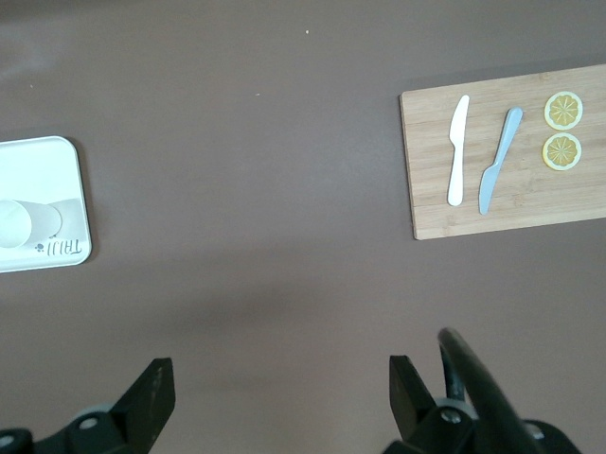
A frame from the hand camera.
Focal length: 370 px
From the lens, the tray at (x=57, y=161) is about 62 cm away.
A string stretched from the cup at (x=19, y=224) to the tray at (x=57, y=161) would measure 12 cm.
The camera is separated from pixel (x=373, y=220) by 61 cm.
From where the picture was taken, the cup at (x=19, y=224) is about 57 cm away.
